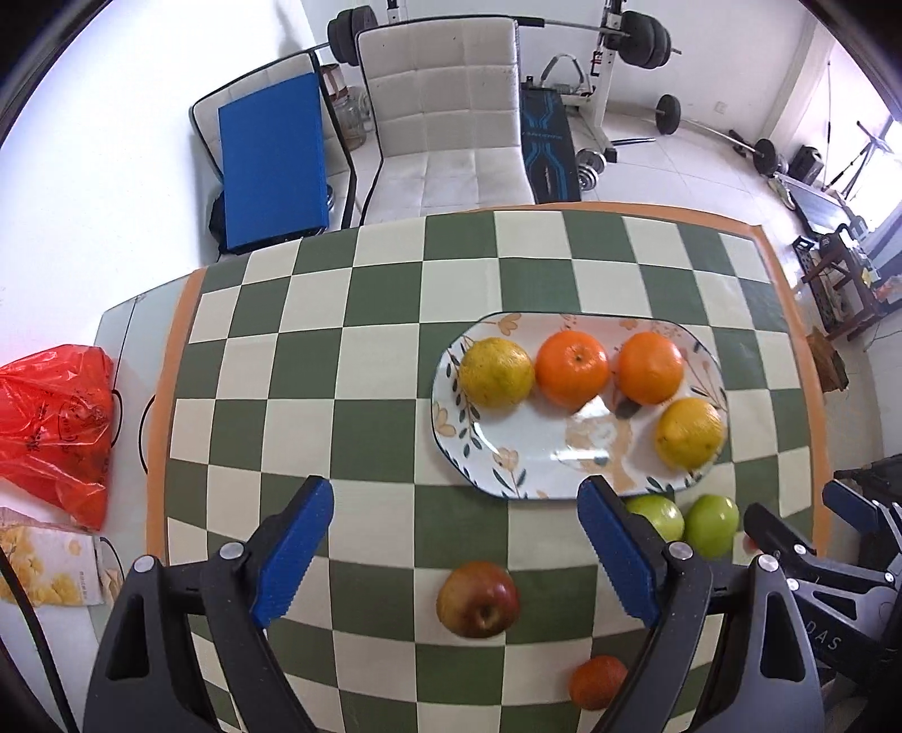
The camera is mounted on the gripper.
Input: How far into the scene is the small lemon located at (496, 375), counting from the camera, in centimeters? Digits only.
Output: 24.6
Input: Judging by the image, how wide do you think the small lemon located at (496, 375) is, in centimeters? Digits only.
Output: 5.6
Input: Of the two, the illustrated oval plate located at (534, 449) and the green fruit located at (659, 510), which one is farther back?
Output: illustrated oval plate
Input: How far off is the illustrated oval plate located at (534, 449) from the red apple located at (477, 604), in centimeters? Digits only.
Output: 13.3
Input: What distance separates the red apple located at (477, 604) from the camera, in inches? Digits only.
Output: 8.0
